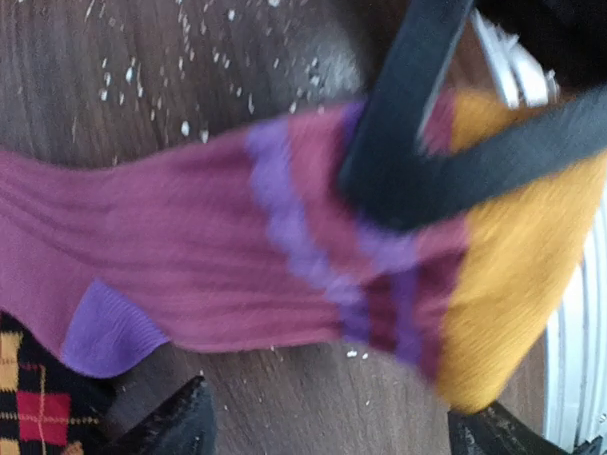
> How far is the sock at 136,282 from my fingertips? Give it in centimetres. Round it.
9cm
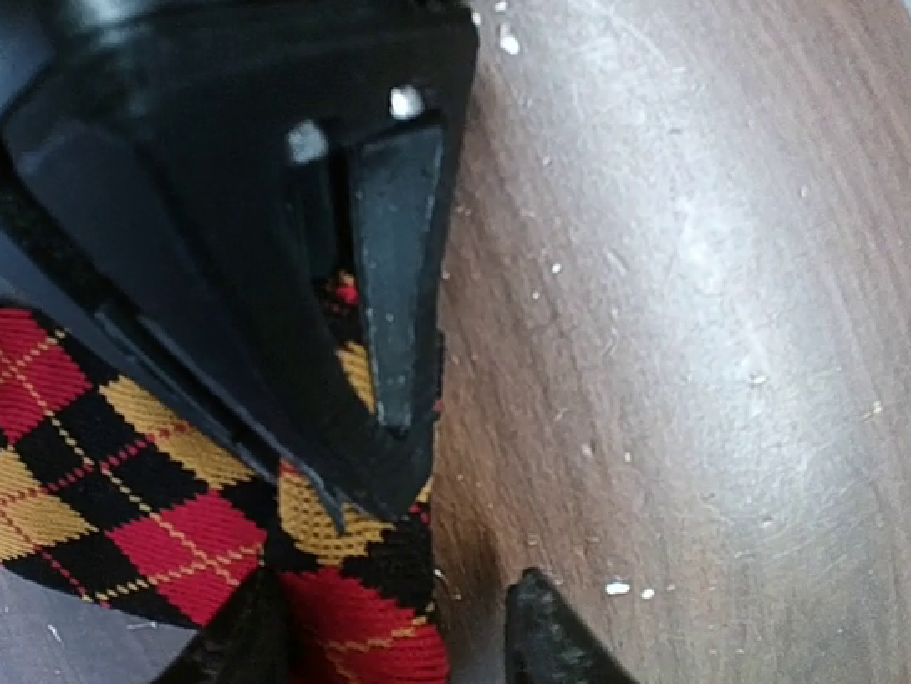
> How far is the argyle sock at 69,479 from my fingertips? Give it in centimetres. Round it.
9cm
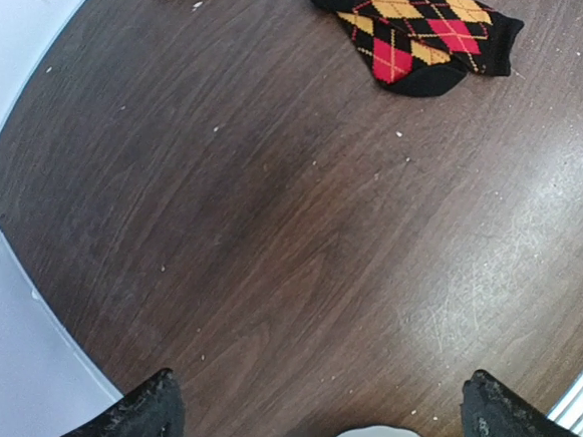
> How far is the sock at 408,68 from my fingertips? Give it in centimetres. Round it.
25cm
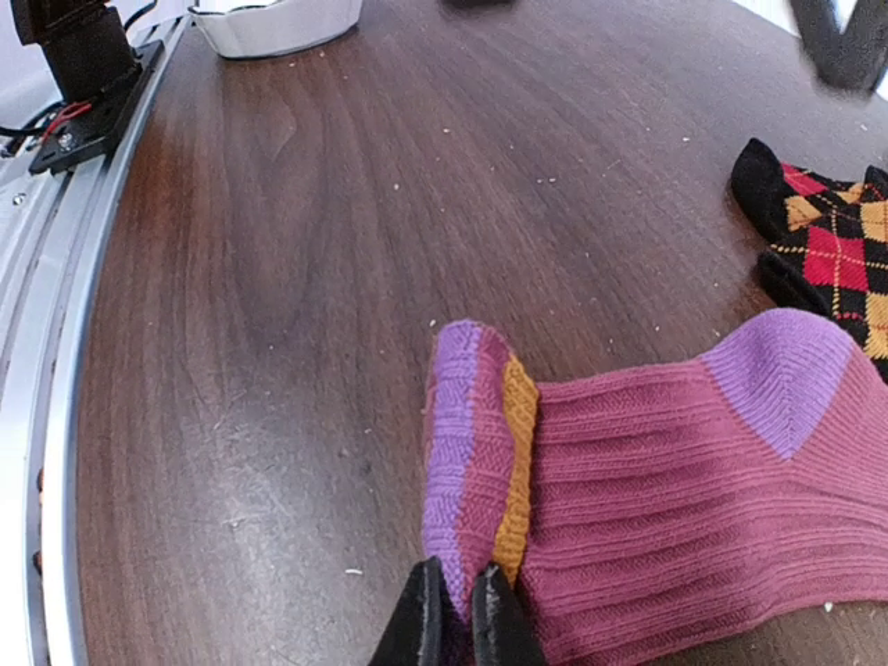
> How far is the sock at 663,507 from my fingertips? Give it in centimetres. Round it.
6cm
